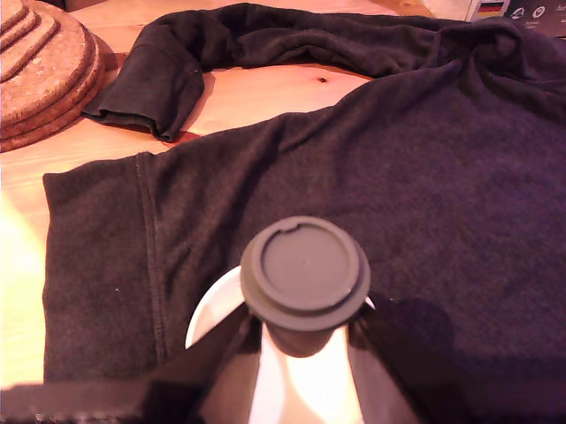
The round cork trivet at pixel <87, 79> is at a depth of 34.7 cm.
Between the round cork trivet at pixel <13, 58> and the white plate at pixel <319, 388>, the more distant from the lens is the round cork trivet.
